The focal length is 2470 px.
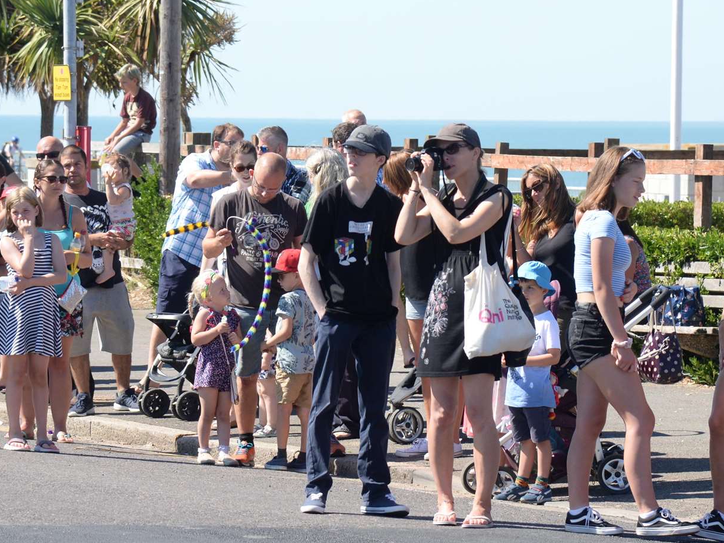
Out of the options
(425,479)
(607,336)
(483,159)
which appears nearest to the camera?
(607,336)

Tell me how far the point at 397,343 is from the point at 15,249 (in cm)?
1063

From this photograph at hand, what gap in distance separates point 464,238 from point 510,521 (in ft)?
6.34

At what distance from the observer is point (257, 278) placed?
16.5 m

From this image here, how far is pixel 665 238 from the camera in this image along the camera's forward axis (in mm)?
22338

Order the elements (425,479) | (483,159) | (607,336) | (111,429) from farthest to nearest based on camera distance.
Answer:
(483,159) → (111,429) → (425,479) → (607,336)

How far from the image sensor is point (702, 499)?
14.5m

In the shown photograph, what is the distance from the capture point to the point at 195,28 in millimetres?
52100

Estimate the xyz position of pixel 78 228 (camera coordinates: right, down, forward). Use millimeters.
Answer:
(-2105, -317, 18338)

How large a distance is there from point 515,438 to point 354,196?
2.26 metres

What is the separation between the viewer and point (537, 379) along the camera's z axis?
14454mm

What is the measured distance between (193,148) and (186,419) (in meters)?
15.2

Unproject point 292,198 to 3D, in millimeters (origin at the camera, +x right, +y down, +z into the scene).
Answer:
(-465, -487, 16500)

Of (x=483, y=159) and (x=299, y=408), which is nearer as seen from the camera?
(x=299, y=408)

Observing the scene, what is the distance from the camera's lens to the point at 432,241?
12.7 meters

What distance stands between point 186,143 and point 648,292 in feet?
74.8

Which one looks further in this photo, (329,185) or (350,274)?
(329,185)

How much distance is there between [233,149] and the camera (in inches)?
694

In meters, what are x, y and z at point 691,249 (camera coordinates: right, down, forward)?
(2.94, -0.20, 22.14)

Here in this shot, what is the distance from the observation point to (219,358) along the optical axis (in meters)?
16.3

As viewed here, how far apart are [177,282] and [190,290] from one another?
0.13m

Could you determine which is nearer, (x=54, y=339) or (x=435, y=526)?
(x=435, y=526)

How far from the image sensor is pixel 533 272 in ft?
48.5
